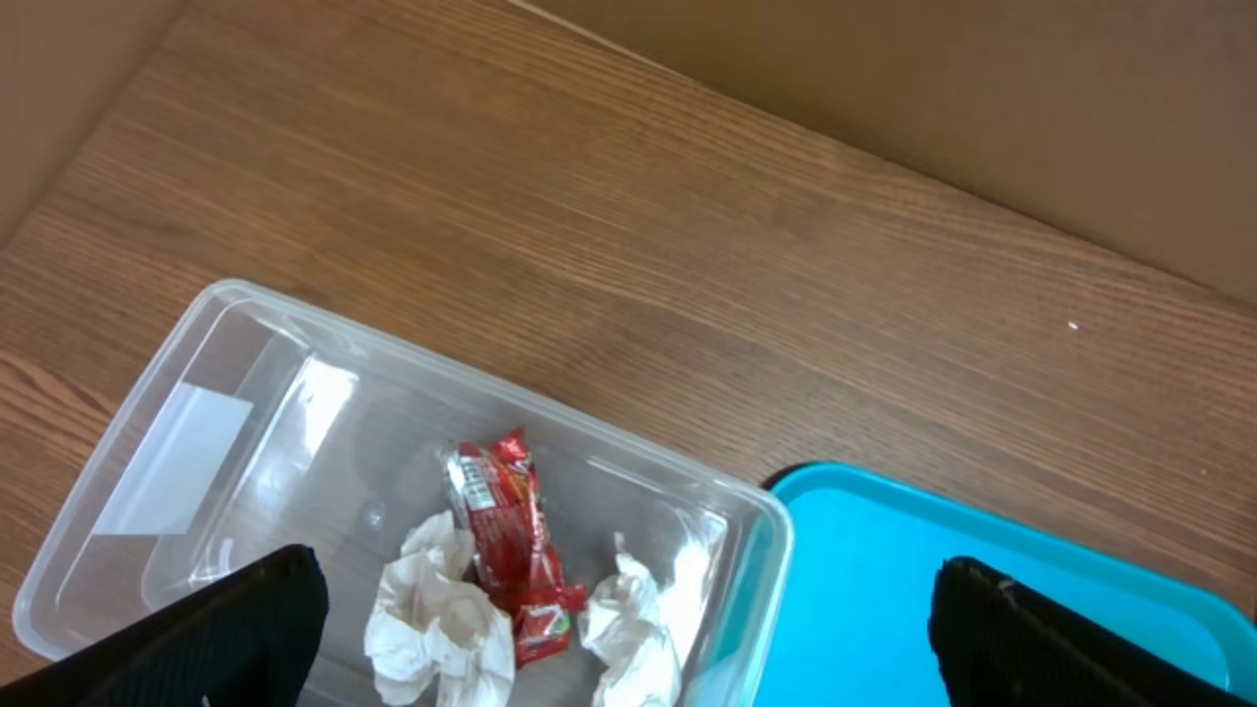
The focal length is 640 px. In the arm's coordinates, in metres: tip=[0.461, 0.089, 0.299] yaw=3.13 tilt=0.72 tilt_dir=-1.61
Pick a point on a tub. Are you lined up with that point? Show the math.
Tub: pixel (197, 393)
Spot straight below the gripper: (615, 540)
Offset right in the image: about -0.221 m
Offset up in the image: about 0.072 m
Image right, in the arm's axes = (cos(yaw), sin(yaw)) = (cos(3.13), sin(3.13)) = (-1.000, 0.012)
Image up, in the arm's axes = (-sin(yaw), cos(yaw)) = (-0.012, -1.000)
Move = offset right * image right + offset up * image up = -0.221 * (-1.000, 0.012) + 0.072 * (-0.012, -1.000) = (0.220, -0.075) m
Target = tip + move = (0.461, 0.089) + (0.220, -0.075) = (0.681, 0.014) m
Distance to move = sqrt(0.220^2 + (-0.075)^2) = 0.232 m
Lined up (within 0.02 m)? 0.232 >= 0.02, so no
